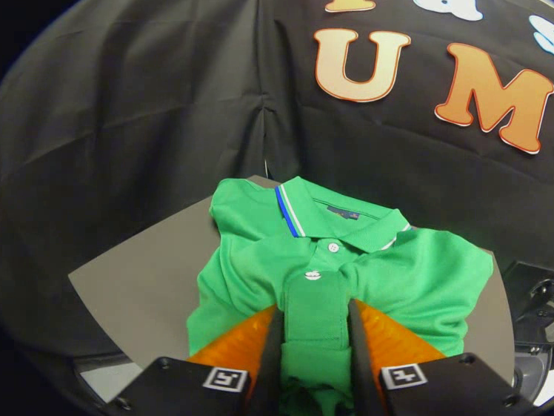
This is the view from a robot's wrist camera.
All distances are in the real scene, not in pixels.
From the spot at pixel (121, 142) to the spot at pixel (209, 121) it is 331 mm.
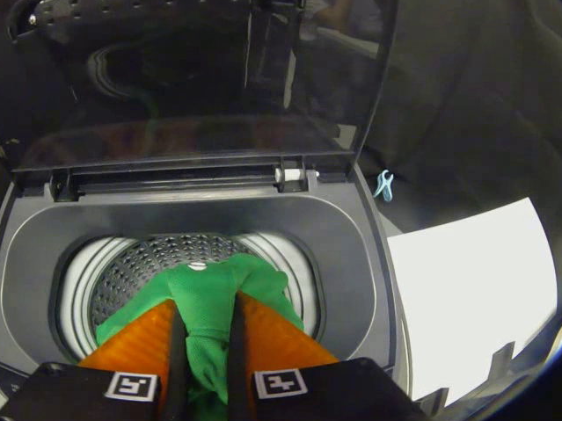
From the perforated steel drum located at (147, 264) to the spot at pixel (340, 24) it is 322 mm.
